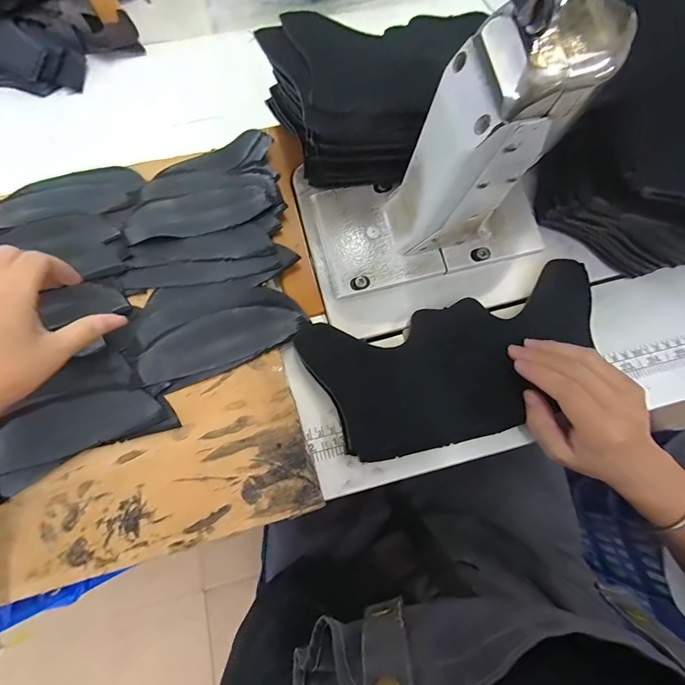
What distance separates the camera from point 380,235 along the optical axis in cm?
32.3

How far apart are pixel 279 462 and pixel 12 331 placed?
0.198 metres

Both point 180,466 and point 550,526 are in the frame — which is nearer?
point 180,466

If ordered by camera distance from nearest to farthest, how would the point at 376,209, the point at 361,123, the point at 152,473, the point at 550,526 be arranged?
the point at 361,123
the point at 152,473
the point at 376,209
the point at 550,526

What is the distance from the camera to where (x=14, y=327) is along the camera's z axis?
234 mm

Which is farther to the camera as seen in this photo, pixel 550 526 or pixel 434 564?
pixel 550 526

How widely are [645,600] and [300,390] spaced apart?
60.5 cm

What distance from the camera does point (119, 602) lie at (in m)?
0.952

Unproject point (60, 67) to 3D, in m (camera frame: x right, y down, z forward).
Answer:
(-0.312, -0.304, 0.400)

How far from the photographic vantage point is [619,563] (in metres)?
0.564

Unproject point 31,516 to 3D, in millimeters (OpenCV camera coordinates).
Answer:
(-232, 129, 269)

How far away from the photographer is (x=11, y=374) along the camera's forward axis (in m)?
0.232

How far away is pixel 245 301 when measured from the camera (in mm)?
315

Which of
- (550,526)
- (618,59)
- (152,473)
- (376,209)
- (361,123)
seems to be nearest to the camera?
(618,59)

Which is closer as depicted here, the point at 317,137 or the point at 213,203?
the point at 317,137

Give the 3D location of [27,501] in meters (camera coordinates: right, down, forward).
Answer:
(-0.238, 0.120, 0.273)

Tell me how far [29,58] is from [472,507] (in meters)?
0.706

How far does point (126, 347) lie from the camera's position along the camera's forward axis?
0.988ft

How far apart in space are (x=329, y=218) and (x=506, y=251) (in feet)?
0.539

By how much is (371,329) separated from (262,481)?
0.152m

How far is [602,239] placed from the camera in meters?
0.320

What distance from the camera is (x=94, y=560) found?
0.260 m

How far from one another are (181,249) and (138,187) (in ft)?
0.278
